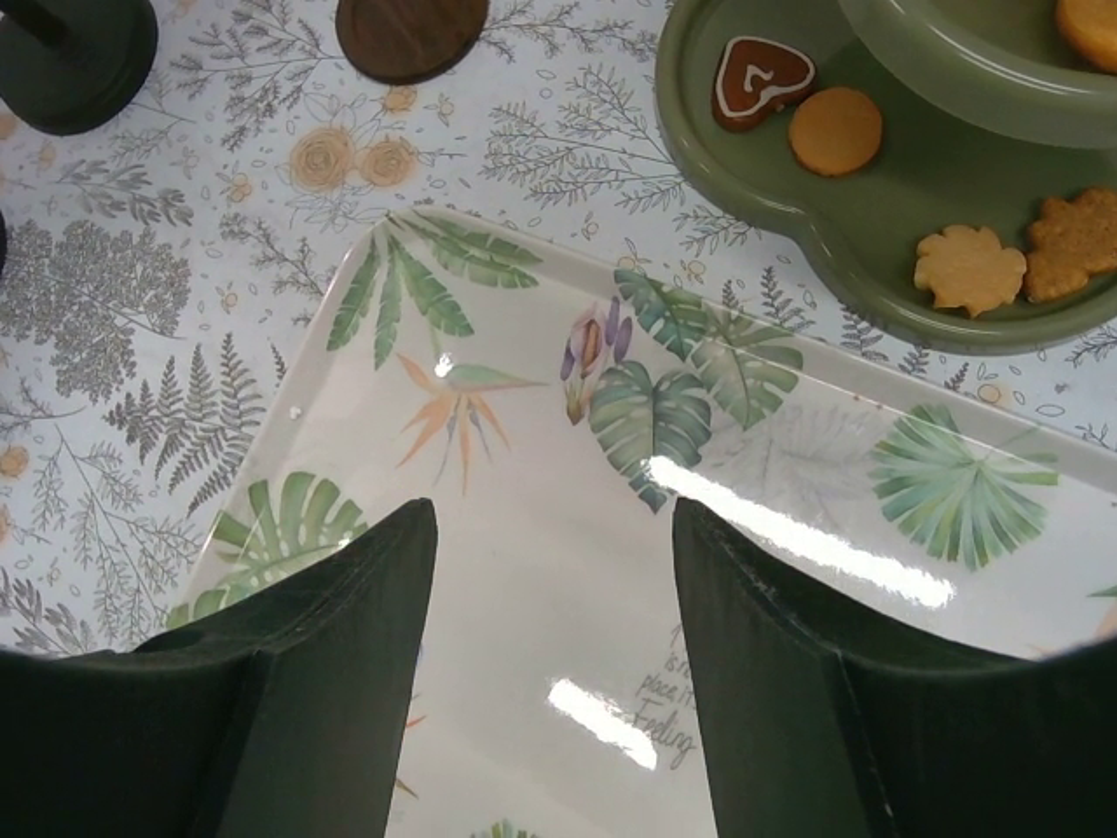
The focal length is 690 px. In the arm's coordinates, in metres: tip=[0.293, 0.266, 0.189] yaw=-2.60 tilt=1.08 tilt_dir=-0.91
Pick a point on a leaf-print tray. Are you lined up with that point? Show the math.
Leaf-print tray: at (510, 379)
Where the gripper would land if lowered vertically: (634, 541)
Offset right in the image ≈ -0.058 m
Offset up in the image ≈ 0.078 m
Image right, in the arm's axes = (cos(yaw), sin(yaw)) = (cos(-2.60), sin(-2.60)) = (-0.857, -0.516)
Image up, in the arm's axes = (-sin(yaw), cos(yaw)) = (0.516, -0.857)
Move = offset right * image right + offset up * image up = -0.058 * (-0.857, -0.516) + 0.078 * (0.516, -0.857) = (0.090, -0.037) m
Goal = tip + move = (0.293, 0.266) + (0.090, -0.037) = (0.383, 0.229) m
Distance to move = sqrt(0.090^2 + (-0.037)^2) = 0.097 m
Lined up (within 0.02 m)? 0.097 >= 0.02, so no
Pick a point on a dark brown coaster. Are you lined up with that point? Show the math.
Dark brown coaster: at (402, 42)
Where the gripper would land if lowered vertically: (634, 541)
Offset right in the image ≈ -0.123 m
Offset up in the image ≈ 0.272 m
Image right, in the arm's axes = (cos(yaw), sin(yaw)) = (cos(-2.60), sin(-2.60)) = (-0.857, -0.516)
Image up, in the arm's axes = (-sin(yaw), cos(yaw)) = (0.516, -0.857)
Move = offset right * image right + offset up * image up = -0.123 * (-0.857, -0.516) + 0.272 * (0.516, -0.857) = (0.246, -0.170) m
Goal = tip + move = (0.293, 0.266) + (0.246, -0.170) = (0.539, 0.096) m
Distance to move = sqrt(0.246^2 + (-0.170)^2) = 0.299 m
Lined up (within 0.02 m)? 0.299 >= 0.02, so no
